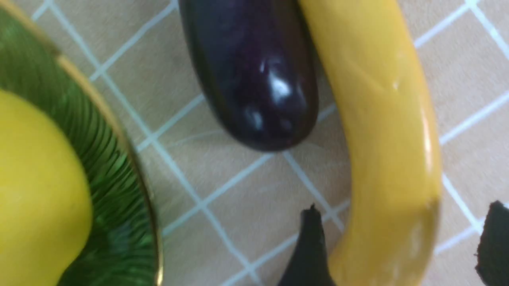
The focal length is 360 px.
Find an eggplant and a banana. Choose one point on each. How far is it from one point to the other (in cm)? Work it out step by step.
Eggplant: pixel (254, 67), depth ≈ 13.1 cm
Banana: pixel (389, 118), depth ≈ 13.2 cm
Difference across the image ≈ 5.3 cm
Depth difference = 13.2 - 13.1 = 0.1 cm
Distance = √(difference across the image² + depth difference²) = √(5.3² + 0.1²) = 5.3 cm
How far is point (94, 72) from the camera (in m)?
0.181
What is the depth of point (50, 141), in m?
0.147
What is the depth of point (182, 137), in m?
0.181
